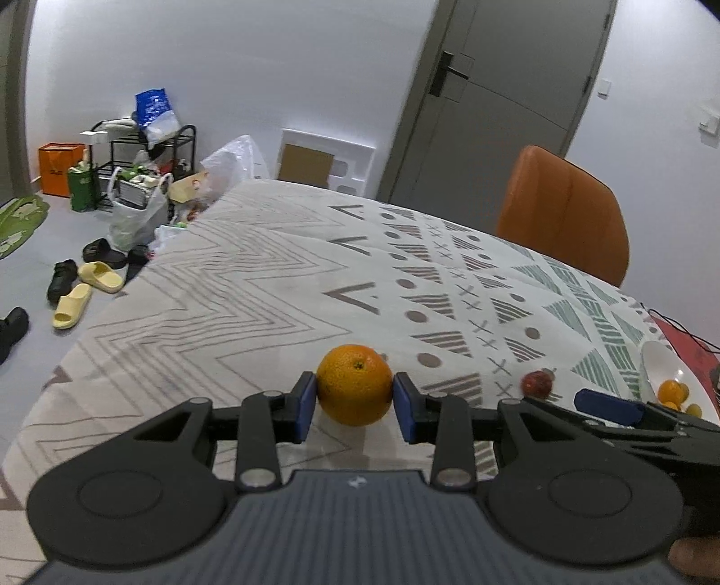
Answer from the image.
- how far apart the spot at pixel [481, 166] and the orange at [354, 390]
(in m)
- 1.663 m
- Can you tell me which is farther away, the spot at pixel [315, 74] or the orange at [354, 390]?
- the spot at pixel [315, 74]
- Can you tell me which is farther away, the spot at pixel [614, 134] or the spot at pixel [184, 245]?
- the spot at pixel [614, 134]
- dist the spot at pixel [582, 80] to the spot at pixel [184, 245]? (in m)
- 1.913 m
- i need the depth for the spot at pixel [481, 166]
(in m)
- 1.503 m
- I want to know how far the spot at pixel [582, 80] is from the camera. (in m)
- 1.135 m
